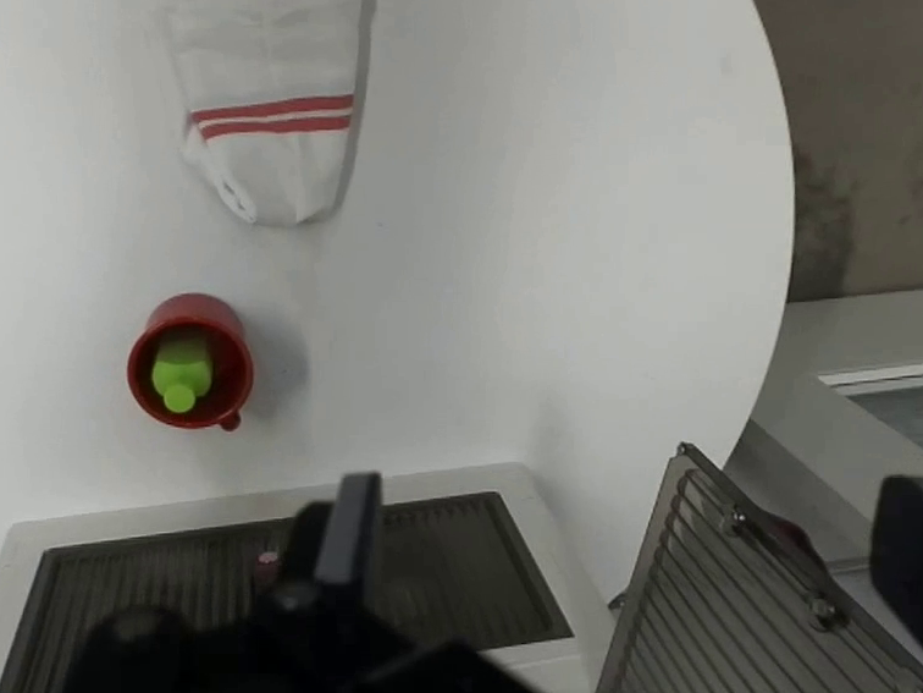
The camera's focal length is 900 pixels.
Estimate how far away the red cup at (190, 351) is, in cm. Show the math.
Real span ≈ 11.3 cm
Opposite edges: (188, 428), (192, 294)
Apparent span = √((192 - 188)² + (428 - 294)²) = 134 px
Depth = focal length × real span / apparent span = 900 × 11.3 / 134 = 75.9 cm
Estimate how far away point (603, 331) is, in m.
0.854
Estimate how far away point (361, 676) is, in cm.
9.7
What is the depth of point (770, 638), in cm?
45.0
